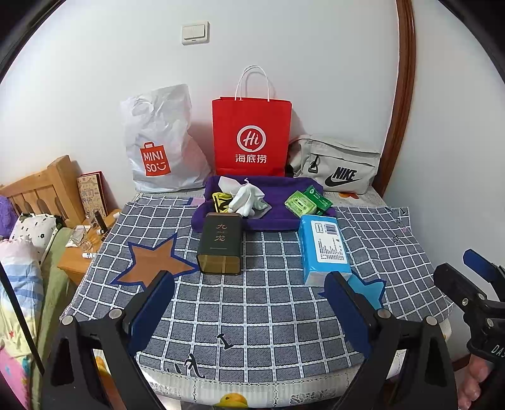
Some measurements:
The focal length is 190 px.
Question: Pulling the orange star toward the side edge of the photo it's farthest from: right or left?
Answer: right

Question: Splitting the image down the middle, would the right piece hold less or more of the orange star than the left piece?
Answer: less

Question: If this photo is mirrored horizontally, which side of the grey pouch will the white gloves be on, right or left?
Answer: right

